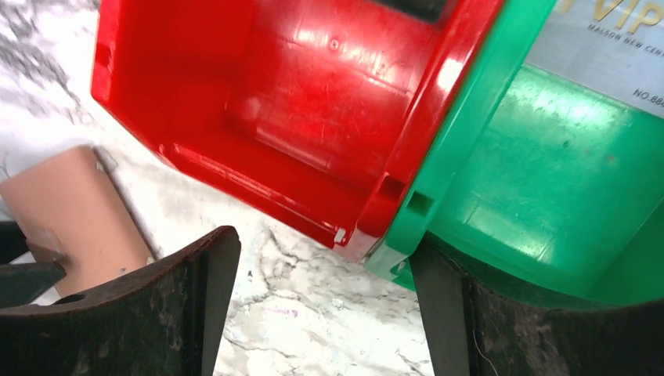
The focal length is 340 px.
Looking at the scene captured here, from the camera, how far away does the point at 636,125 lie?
0.15m

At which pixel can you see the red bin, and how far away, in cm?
(314, 94), 17.6 cm

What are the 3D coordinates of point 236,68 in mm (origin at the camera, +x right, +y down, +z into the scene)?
(-52, -65, 181)

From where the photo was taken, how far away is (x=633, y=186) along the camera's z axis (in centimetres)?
15.3

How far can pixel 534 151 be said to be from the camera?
15.9 cm

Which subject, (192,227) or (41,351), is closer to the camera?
(41,351)

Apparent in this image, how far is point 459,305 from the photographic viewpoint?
8.7 cm

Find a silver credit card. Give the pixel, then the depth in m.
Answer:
(606,46), 0.141 m

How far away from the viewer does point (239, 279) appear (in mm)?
230

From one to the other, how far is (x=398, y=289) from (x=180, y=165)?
0.14m

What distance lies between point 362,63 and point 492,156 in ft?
0.26

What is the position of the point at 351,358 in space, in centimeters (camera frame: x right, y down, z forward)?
(1.2, 11.2, 22.4)

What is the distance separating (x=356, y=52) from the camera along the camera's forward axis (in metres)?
0.17

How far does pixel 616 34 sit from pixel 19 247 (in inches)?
14.96

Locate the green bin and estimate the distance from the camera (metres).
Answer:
(548,180), 0.161 metres

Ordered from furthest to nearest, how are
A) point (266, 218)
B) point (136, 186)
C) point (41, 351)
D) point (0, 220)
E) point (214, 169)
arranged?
1. point (0, 220)
2. point (136, 186)
3. point (266, 218)
4. point (214, 169)
5. point (41, 351)

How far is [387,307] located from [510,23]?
0.17 metres

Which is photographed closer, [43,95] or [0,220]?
[43,95]

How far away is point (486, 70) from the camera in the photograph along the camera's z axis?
88 mm

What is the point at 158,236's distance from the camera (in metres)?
0.24
